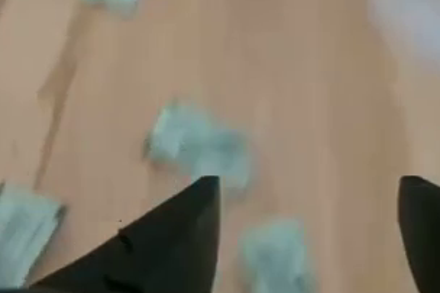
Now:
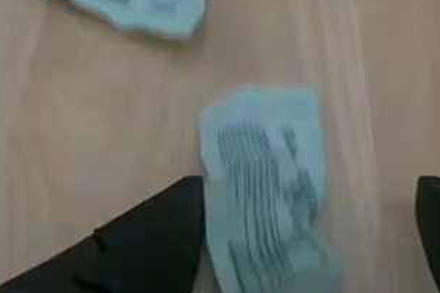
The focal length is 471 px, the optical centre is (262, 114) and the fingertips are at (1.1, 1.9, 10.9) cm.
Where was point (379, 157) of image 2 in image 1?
[342, 262]
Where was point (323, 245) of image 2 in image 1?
out of view
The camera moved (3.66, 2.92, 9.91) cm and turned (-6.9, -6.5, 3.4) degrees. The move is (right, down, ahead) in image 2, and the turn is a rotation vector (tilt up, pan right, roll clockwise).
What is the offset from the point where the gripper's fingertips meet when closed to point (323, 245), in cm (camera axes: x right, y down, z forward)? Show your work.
Same point in image 1: out of view, so can't triangulate
Estimated depth: about 11.0 cm
Right of the camera = (x - centre x) * depth / focal length = (323 - 262) * 11.0 / 471 = 1.4 cm
Down from the camera = (y - centre y) * depth / focal length = (245 - 114) * 11.0 / 471 = 3.1 cm
Offset = (right, down, depth) - fingertips = (1.4, 3.1, 11.0) - (1.1, 1.9, 10.9) = (0.3, 1.2, 0.1) cm
Between the fingers? maybe
